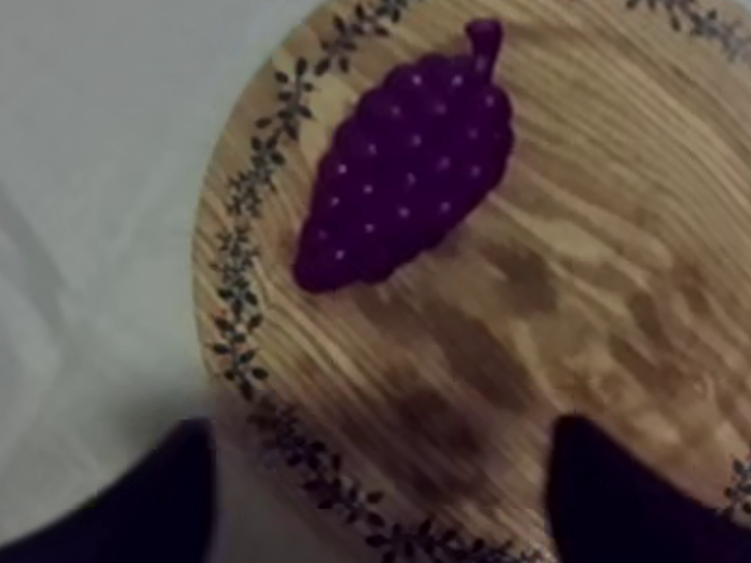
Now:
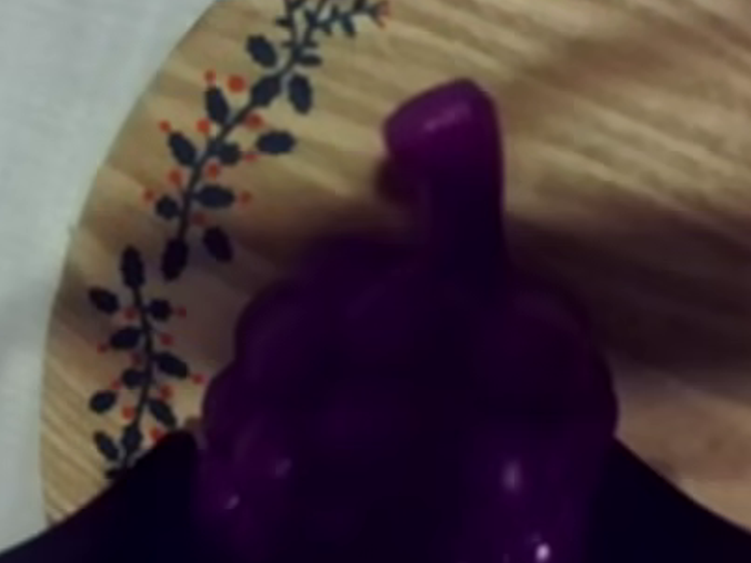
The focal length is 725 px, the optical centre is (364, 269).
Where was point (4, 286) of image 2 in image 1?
[213, 71]
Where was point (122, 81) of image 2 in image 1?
out of view
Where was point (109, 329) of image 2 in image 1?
[276, 92]
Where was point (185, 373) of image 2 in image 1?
[307, 117]
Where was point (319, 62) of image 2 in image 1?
[404, 6]
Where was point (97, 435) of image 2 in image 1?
[250, 141]
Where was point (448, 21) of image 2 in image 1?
[460, 3]
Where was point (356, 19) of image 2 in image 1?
out of view
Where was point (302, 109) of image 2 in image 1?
[392, 22]
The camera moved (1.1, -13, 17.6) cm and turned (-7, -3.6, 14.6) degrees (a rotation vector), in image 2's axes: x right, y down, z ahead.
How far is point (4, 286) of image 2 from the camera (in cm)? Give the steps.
In image 1: (213, 71)
Lens distortion: too large to triangulate
Estimated depth ≈ 17.7 cm
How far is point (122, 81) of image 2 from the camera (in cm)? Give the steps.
In image 1: out of view, so can't triangulate
Estimated depth ≈ 16.2 cm
